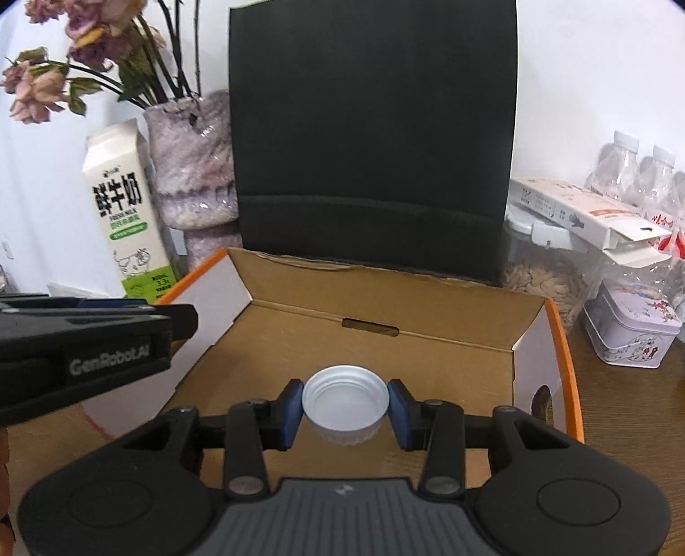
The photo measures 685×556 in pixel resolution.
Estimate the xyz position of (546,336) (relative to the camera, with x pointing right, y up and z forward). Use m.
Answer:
(0.163, -0.044, 0.228)

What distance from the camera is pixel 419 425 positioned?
0.094m

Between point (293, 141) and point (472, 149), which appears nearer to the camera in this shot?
point (472, 149)

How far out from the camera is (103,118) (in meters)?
0.437

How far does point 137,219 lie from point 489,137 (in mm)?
364

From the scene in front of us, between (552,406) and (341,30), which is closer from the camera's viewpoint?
(552,406)

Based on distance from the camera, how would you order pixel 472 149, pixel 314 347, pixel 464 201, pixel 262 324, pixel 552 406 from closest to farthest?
pixel 552 406
pixel 472 149
pixel 464 201
pixel 314 347
pixel 262 324

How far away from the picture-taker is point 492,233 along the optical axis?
261 mm

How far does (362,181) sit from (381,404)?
20.2 cm

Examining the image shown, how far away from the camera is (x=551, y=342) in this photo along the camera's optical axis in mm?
214

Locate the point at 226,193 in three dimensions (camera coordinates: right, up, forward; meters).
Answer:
(-0.122, 0.092, 0.333)

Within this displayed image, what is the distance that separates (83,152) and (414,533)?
2.489 feet

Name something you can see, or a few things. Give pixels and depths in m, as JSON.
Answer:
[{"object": "white bottle cap", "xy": [344, 400], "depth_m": 0.134}, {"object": "open cardboard box", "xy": [389, 308], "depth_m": 0.312}]

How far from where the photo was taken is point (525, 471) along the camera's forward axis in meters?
0.051

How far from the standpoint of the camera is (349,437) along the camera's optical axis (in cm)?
12.2

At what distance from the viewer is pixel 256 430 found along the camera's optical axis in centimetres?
7.7

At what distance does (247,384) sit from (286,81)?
26.8cm

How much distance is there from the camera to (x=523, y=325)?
10.56 inches
